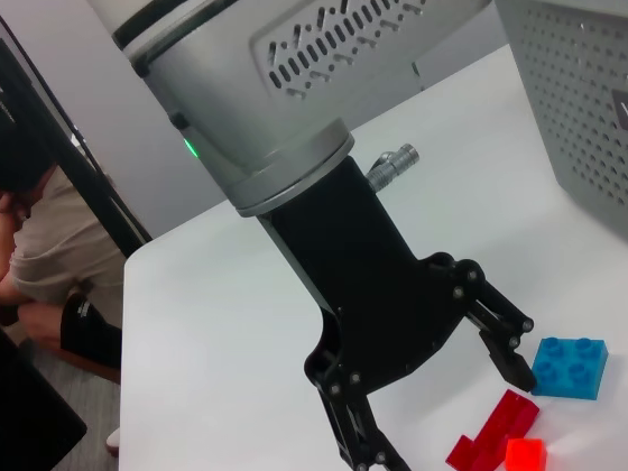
- How far off is the spot at (61, 384) from whoever took this picture? Round it.
- About 210 centimeters.
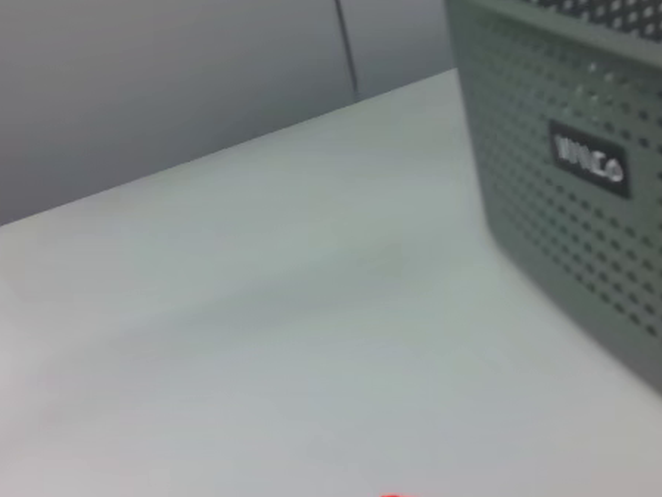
- How far off is the spot at (109, 40) from whoever took this picture? Round it.
- About 82 centimeters.
